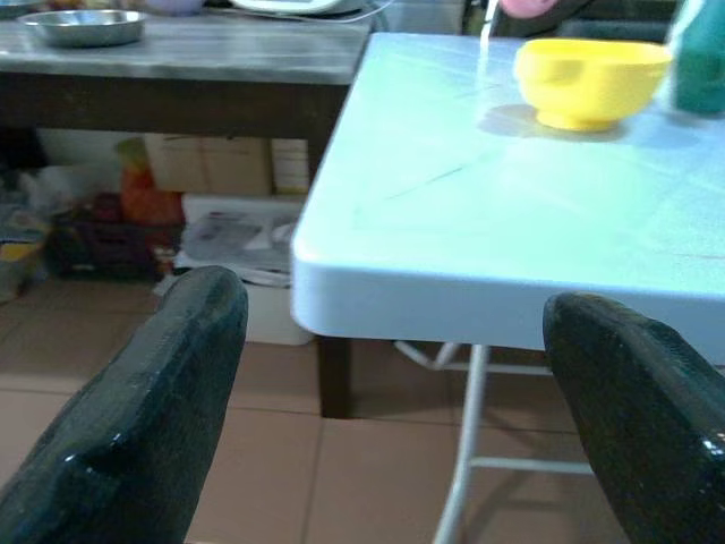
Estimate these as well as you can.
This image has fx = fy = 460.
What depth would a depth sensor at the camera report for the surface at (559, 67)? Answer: approximately 32.4 centimetres
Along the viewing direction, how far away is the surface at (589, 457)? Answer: approximately 8.2 centimetres
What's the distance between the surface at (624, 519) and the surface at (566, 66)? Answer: approximately 32.7 centimetres
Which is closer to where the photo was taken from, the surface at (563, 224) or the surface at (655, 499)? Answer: the surface at (655, 499)
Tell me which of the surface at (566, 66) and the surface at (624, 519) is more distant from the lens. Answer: the surface at (566, 66)
